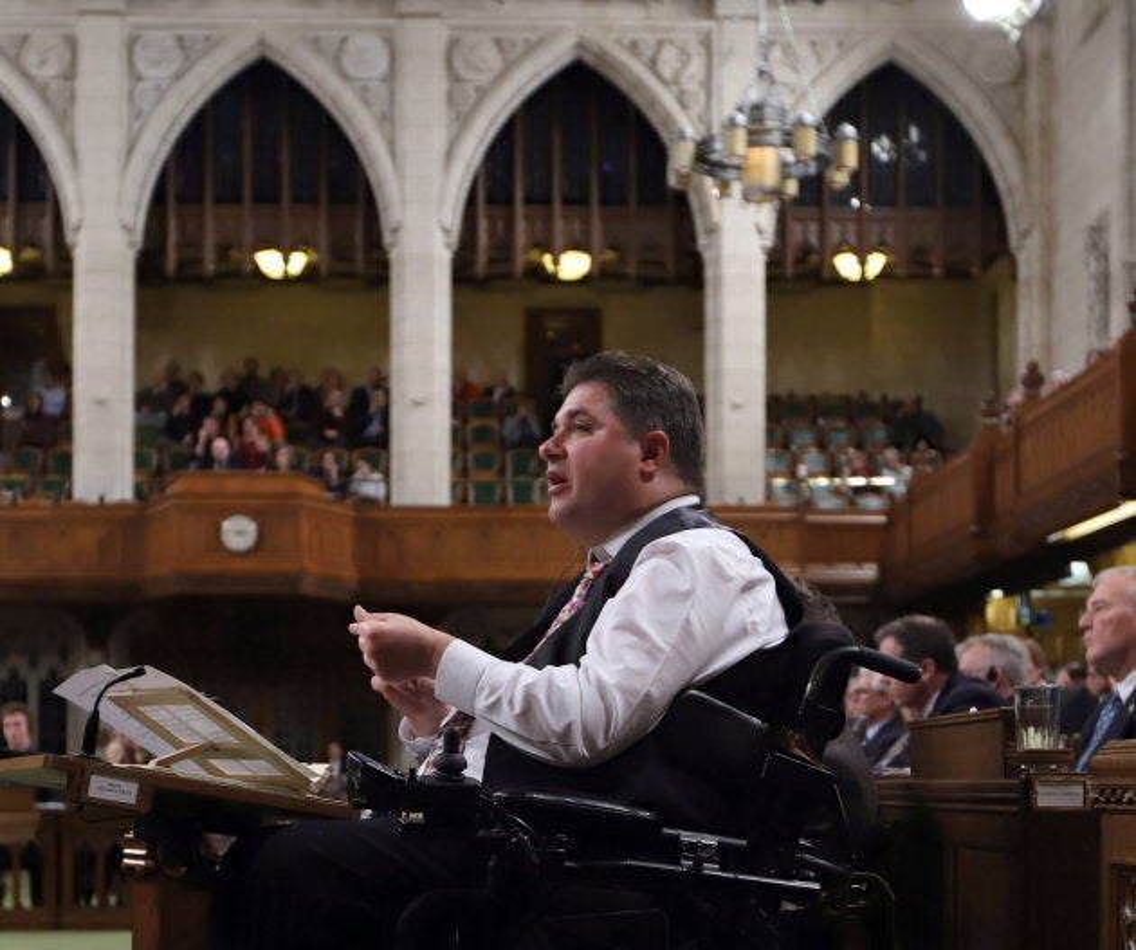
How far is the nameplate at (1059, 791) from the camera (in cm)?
479.7
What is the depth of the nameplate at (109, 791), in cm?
364.5
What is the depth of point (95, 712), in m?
3.838
